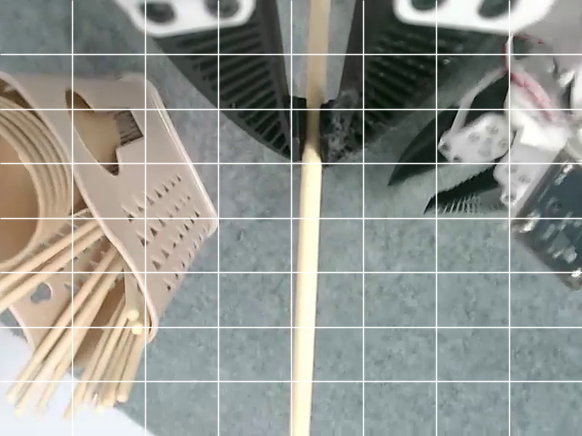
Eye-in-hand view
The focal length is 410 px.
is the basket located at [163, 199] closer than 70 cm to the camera yes
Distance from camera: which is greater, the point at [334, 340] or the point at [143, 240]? the point at [334, 340]
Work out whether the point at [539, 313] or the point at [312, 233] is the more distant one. the point at [539, 313]
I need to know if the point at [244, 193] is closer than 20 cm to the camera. no
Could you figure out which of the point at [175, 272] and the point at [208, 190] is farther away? the point at [208, 190]
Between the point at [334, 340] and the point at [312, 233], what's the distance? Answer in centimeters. 29.8 cm
